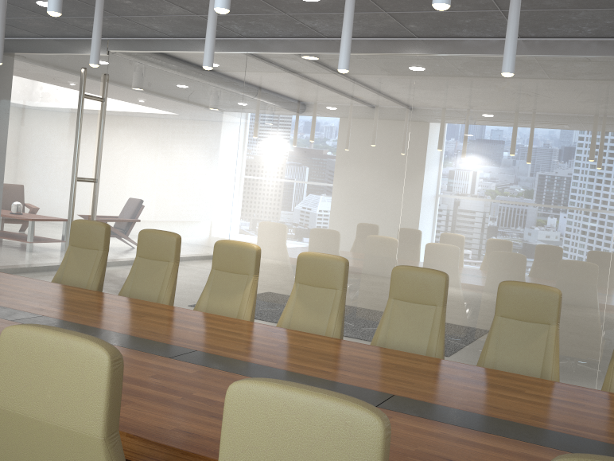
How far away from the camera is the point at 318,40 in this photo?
7.45 m

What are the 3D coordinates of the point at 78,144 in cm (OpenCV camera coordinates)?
(-281, -106, 874)

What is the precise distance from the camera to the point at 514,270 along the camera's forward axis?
21.6ft

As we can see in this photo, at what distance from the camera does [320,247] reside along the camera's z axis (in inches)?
294

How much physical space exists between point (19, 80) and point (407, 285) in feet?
22.0

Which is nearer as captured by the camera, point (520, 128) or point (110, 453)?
point (110, 453)

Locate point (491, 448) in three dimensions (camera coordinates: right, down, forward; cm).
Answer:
(77, 91, 293)

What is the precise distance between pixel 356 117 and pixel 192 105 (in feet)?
6.81

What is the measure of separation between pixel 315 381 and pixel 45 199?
6624 mm

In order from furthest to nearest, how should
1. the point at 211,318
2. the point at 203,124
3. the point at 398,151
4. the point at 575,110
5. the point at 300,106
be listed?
the point at 203,124
the point at 300,106
the point at 398,151
the point at 575,110
the point at 211,318

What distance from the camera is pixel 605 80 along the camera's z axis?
6200mm

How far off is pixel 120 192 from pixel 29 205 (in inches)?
60.5

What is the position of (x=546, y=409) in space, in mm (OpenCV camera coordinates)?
(1226, 915, 3585)

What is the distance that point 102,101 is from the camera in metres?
8.81

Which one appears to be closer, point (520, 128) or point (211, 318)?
point (211, 318)

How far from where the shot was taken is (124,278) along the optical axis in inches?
341

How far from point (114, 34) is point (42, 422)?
7197mm

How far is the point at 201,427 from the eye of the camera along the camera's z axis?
2868 mm

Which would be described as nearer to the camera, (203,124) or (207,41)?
(207,41)

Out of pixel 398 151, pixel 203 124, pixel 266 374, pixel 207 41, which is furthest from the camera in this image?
pixel 203 124

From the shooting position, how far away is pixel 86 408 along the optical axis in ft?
6.55

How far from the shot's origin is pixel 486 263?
6.69 m

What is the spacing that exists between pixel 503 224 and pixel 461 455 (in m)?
4.11
